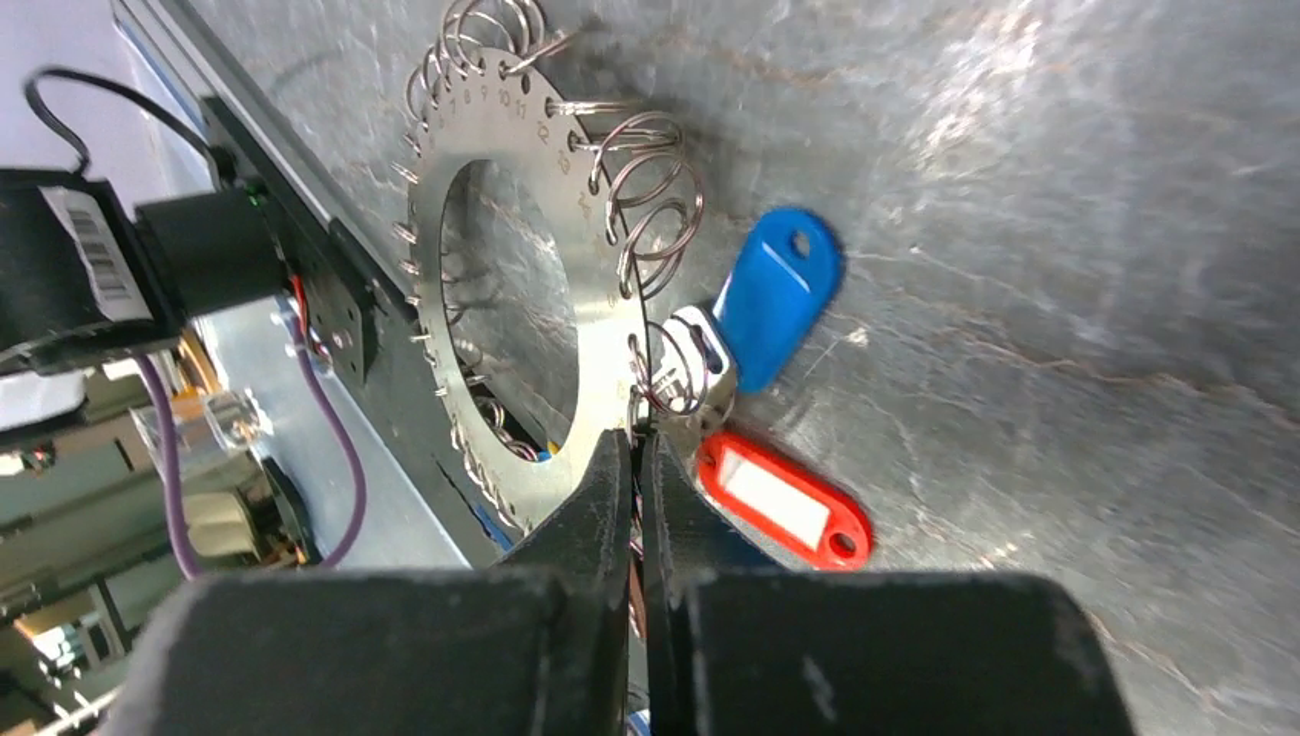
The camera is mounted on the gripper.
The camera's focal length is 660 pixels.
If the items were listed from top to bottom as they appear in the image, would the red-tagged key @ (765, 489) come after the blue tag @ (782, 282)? Yes.
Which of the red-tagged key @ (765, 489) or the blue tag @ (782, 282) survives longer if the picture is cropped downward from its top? The red-tagged key.
